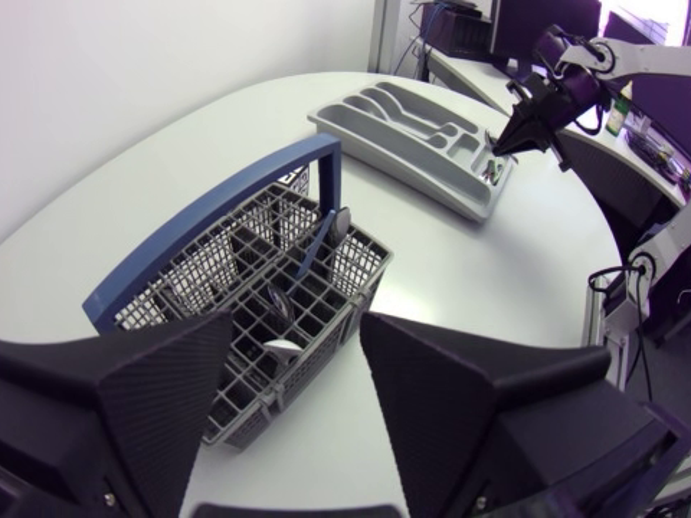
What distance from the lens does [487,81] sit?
0.997 meters

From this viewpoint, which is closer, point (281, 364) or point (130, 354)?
point (130, 354)

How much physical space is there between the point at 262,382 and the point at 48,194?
0.587 m

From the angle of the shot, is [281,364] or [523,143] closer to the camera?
[281,364]

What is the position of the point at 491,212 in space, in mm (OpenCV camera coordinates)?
(256, -76, 524)

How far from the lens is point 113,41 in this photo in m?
0.380

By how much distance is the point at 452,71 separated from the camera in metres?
1.044

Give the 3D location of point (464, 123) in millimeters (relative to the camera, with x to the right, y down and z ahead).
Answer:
(271, -291, 643)

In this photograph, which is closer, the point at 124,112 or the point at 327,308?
the point at 327,308

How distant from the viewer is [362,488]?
10.26 inches

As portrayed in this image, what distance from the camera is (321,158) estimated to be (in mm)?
248

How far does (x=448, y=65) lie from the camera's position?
3.460 feet

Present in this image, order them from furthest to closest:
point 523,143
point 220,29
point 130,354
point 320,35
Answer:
point 320,35 → point 220,29 → point 523,143 → point 130,354

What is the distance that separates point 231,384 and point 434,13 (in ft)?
4.760

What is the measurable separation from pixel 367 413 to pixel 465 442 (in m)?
0.285

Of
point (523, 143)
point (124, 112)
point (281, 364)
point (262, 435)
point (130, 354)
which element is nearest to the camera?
point (130, 354)

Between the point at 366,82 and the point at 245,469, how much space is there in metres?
0.898

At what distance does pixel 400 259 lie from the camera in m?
0.438

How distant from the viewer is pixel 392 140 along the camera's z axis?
1.872 ft

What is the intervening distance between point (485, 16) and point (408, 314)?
1.390 meters

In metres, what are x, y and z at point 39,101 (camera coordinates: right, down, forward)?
(-0.506, -0.262, 0.316)

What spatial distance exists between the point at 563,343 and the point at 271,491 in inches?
16.16

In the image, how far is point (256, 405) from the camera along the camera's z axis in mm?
195
